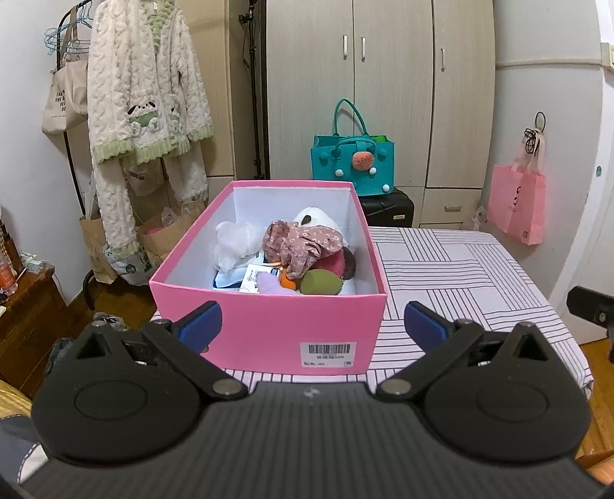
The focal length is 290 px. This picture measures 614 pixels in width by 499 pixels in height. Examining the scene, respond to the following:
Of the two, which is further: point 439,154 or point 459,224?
point 459,224

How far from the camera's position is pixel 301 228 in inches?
14.14

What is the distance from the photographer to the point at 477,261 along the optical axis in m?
0.436

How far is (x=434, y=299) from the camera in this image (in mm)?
360

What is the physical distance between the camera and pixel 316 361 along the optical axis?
247mm

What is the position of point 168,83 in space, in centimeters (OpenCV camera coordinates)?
(-49.6, -54.0, 81.5)

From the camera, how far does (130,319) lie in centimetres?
113.1

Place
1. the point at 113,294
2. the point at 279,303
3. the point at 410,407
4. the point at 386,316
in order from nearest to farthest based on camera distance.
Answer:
the point at 410,407, the point at 279,303, the point at 386,316, the point at 113,294

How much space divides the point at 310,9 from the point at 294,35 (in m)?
0.130

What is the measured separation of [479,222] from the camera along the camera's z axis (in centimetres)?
119.9

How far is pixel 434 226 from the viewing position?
1.308 meters

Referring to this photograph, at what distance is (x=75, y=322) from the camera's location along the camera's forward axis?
1016mm

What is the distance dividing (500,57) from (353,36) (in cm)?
73.2

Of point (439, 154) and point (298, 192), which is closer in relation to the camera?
point (298, 192)

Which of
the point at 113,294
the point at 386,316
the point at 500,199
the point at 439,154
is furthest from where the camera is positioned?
the point at 113,294

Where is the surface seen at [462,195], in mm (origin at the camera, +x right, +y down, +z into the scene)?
(743, -205, 1236)

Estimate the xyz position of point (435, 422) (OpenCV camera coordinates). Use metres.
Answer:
(0.025, 0.037, 0.045)

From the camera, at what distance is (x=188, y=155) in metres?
1.092

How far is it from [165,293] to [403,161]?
1.127 metres

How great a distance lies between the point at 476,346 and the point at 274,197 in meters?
0.419

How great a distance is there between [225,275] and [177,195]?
921mm

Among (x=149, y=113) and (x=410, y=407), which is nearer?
(x=410, y=407)

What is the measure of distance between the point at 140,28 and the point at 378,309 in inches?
39.43
